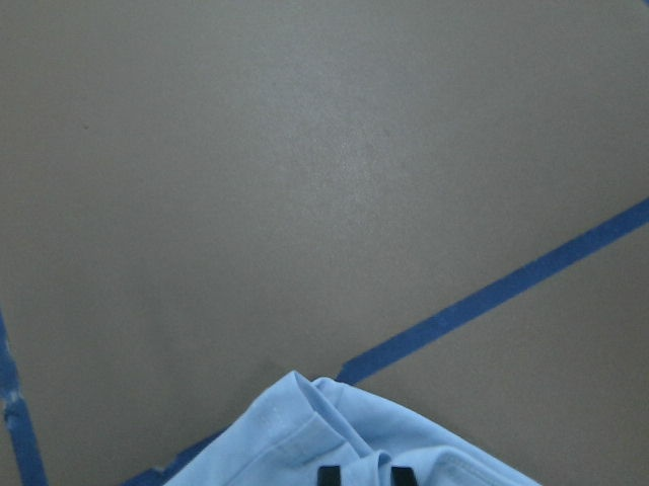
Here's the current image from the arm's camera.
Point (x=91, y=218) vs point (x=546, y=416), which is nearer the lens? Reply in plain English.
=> Going with point (x=546, y=416).
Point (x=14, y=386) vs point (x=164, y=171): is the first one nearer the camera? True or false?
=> true
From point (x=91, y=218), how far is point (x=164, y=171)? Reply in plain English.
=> Close to 4.4 centimetres.
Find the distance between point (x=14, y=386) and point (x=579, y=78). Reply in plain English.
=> I get 32.5 centimetres.
